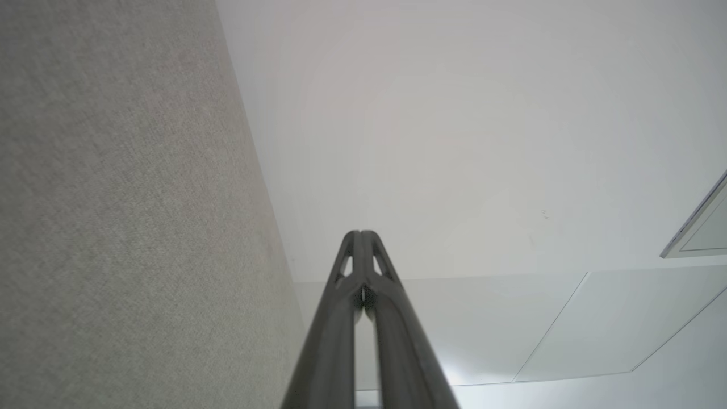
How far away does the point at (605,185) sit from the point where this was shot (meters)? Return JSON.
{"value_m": 0.544}
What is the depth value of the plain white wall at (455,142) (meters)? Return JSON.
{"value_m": 0.500}
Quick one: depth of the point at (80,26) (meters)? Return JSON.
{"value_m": 0.137}
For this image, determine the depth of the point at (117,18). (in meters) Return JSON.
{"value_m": 0.161}
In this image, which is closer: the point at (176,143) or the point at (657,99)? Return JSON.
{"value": "point at (176,143)"}
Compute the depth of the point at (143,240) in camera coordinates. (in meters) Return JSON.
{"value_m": 0.179}
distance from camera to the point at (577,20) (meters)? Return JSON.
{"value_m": 0.395}
